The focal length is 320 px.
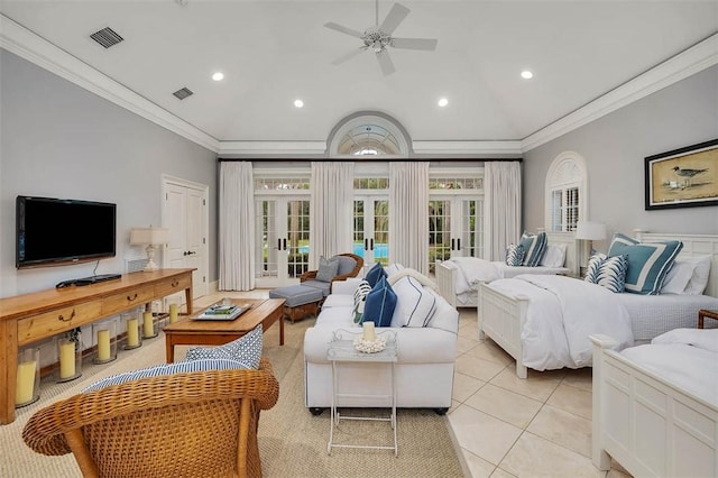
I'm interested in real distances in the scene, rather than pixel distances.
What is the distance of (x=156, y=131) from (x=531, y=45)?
523cm

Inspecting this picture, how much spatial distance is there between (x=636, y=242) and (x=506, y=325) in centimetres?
168

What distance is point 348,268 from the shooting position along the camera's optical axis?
5.03 meters

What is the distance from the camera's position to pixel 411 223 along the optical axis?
6480 mm

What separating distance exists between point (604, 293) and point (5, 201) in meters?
5.12

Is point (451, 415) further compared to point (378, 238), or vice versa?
point (378, 238)

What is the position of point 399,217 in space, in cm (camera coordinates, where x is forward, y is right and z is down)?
(650, 83, -44)

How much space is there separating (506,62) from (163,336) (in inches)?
235

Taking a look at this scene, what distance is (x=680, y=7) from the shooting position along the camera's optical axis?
293 cm

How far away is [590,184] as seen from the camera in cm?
461

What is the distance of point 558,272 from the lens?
4637 mm

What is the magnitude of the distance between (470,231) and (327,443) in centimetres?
553

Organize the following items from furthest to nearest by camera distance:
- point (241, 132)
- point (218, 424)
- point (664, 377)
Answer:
point (241, 132) > point (664, 377) > point (218, 424)

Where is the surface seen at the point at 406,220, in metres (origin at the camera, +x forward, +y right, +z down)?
(6.49, 0.97, -0.37)

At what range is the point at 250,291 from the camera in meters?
6.50

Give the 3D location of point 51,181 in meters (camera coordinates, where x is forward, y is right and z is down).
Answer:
(3.03, -2.91, -0.55)

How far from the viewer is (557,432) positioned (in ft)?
6.89

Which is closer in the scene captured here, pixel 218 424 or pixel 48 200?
pixel 218 424

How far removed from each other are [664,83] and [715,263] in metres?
1.97

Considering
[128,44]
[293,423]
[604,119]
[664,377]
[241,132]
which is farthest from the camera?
[241,132]

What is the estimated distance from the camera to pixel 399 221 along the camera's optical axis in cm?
650

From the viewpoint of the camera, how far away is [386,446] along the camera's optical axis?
199 cm

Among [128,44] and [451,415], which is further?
[128,44]
